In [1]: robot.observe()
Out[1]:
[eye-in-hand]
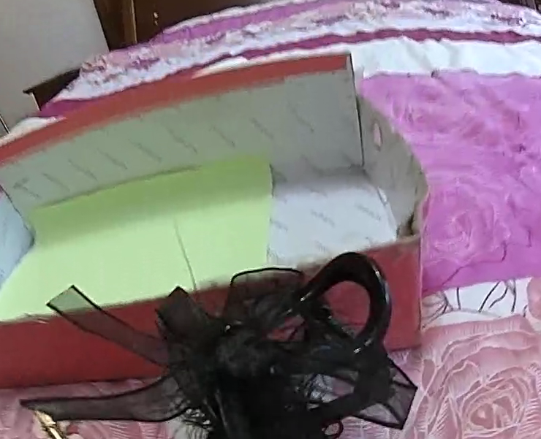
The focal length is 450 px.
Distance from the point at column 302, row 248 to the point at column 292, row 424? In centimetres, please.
Roughly 15.0 cm.
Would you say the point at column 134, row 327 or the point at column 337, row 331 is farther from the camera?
The point at column 134, row 327.
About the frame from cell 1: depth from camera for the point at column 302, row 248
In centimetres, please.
Roughly 23.6 cm.
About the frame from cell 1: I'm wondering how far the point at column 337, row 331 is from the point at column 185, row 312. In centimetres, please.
Roughly 4.2 cm.
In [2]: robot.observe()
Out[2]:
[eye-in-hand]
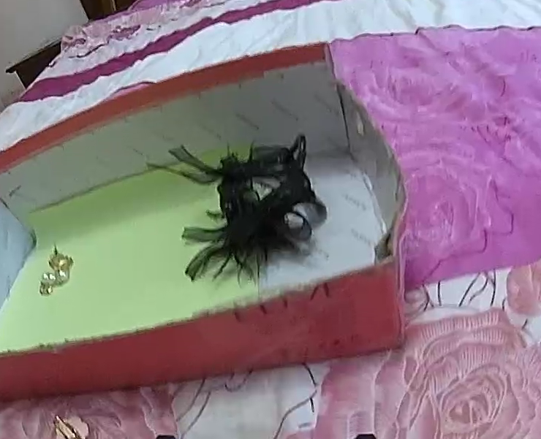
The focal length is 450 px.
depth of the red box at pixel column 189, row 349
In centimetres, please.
Roughly 17.1 cm.
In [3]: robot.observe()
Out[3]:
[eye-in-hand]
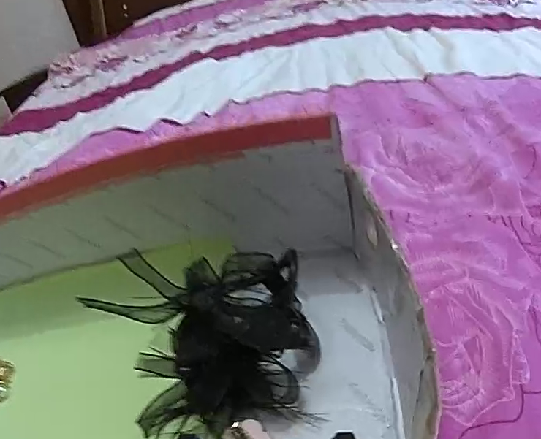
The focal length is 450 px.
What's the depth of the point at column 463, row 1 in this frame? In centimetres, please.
Roughly 99.7 cm.
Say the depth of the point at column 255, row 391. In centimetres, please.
Roughly 16.1 cm.
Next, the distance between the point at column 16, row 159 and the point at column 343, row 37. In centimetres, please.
Roughly 55.5 cm.
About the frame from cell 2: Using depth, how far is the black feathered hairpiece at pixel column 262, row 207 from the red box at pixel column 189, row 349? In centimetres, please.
Roughly 9.0 cm.
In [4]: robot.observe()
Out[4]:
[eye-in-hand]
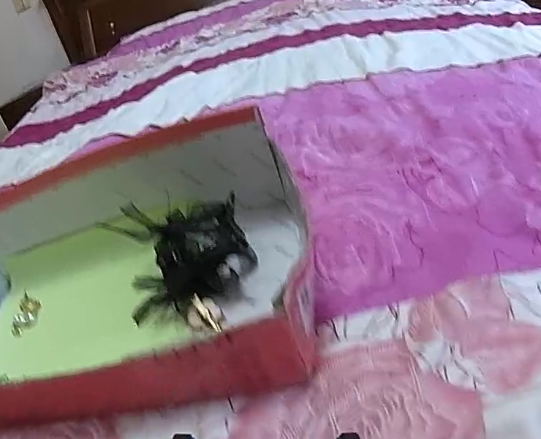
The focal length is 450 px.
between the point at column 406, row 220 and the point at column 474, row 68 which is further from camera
The point at column 474, row 68.
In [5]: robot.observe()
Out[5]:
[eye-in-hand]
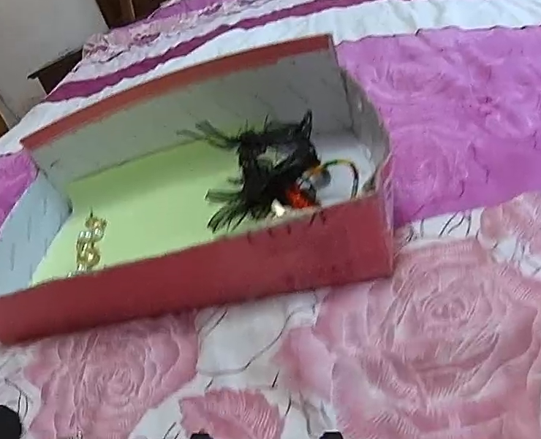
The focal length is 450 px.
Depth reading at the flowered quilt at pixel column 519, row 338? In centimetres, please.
Roughly 16.2 cm.
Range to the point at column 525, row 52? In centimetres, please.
Roughly 42.3 cm.
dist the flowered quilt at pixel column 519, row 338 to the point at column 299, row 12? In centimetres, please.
Roughly 84.8 cm.
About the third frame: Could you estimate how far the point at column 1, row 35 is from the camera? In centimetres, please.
Roughly 181.8 cm.
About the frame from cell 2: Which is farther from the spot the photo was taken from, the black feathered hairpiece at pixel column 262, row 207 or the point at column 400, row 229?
The black feathered hairpiece at pixel column 262, row 207.
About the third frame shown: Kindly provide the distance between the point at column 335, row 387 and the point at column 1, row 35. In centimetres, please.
Roughly 236.8 cm.
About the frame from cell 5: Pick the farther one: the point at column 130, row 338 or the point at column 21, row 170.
The point at column 21, row 170.
